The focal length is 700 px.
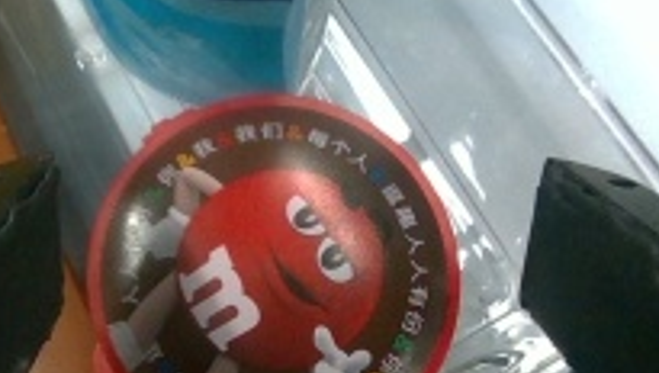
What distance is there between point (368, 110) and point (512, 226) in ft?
0.176

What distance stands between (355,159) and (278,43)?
0.025 metres

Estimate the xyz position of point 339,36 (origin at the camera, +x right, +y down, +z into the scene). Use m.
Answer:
(0.002, -0.047, 0.220)

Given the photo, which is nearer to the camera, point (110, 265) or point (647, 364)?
point (647, 364)

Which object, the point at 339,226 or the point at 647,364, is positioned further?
the point at 339,226

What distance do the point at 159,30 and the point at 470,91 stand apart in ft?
0.397

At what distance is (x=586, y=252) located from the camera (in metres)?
0.084

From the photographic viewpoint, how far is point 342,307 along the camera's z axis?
0.368ft

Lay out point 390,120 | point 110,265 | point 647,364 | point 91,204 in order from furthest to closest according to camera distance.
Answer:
1. point 390,120
2. point 91,204
3. point 110,265
4. point 647,364

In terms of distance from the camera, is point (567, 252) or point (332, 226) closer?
point (567, 252)

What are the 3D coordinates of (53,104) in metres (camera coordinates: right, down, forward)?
(-0.083, -0.025, 0.201)

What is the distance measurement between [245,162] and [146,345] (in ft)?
0.101

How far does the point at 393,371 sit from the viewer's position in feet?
0.363

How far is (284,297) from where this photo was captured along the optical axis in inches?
4.16

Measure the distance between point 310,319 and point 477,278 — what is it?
108mm

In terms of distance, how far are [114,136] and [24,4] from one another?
5.3 centimetres

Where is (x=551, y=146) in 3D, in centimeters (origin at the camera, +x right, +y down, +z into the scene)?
(6.5, -1.2, 22.1)

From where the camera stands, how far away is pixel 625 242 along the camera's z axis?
0.256ft

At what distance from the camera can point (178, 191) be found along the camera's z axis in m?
0.101

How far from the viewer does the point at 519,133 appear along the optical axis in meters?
0.220

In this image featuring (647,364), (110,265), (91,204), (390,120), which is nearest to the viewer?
(647,364)

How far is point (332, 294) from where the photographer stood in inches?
4.38

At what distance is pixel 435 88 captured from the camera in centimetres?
22.0
